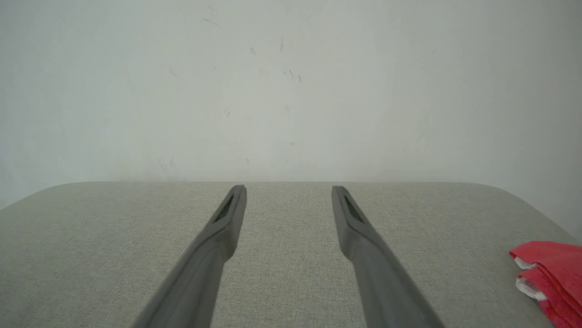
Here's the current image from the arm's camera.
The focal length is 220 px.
Prompt: How much more distant than pixel 498,310 is pixel 461,84?
Response: Approx. 0.255 m.

Prompt: How much more distant than pixel 420,32 is pixel 96,66?
Response: Approx. 0.121 m.

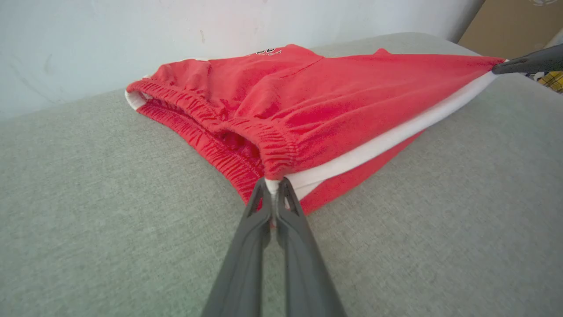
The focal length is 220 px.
Prompt: How much more distant than pixel 187,283 is pixel 67,151?
Response: Approx. 0.060 m.

Prompt: How much more distant than pixel 342,234 is the waistband seen at 211,127?
Response: Approx. 0.027 m.

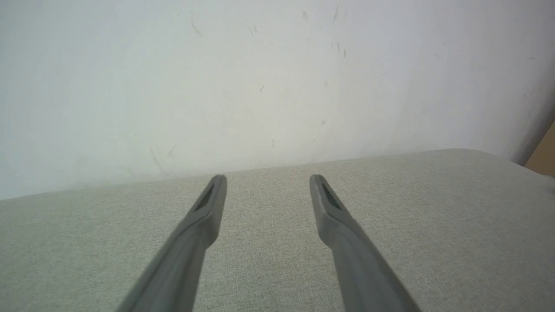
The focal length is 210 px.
Prompt: How much more distant than pixel 80,88 is pixel 145,156?
Response: Approx. 0.088 m.

